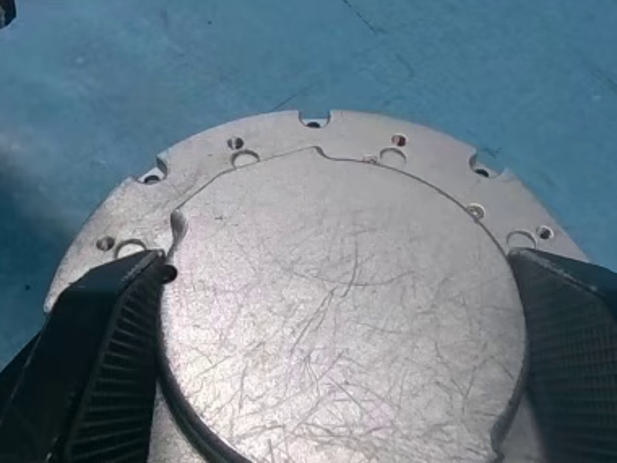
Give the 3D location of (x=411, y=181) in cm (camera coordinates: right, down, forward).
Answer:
(1.8, -0.9, 11.1)

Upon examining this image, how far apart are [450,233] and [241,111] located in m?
0.075

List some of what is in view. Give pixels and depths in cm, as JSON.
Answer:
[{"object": "lid", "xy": [335, 346], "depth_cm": 9.3}]

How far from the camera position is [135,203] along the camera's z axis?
0.364ft

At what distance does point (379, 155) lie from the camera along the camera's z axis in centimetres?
12.0

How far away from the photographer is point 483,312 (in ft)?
0.324

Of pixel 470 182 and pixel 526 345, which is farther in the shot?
pixel 470 182

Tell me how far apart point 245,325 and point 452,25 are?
12.7 cm

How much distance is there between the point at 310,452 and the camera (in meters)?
0.084

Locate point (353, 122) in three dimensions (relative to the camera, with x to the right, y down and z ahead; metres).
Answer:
(0.009, -0.021, 0.124)

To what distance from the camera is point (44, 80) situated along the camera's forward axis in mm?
158

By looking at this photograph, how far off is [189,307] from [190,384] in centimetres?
1.2

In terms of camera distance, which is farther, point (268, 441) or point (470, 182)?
point (470, 182)

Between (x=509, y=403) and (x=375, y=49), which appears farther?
(x=375, y=49)

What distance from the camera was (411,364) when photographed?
3.64 inches

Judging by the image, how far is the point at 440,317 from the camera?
97mm

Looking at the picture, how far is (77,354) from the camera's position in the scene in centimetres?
7.0
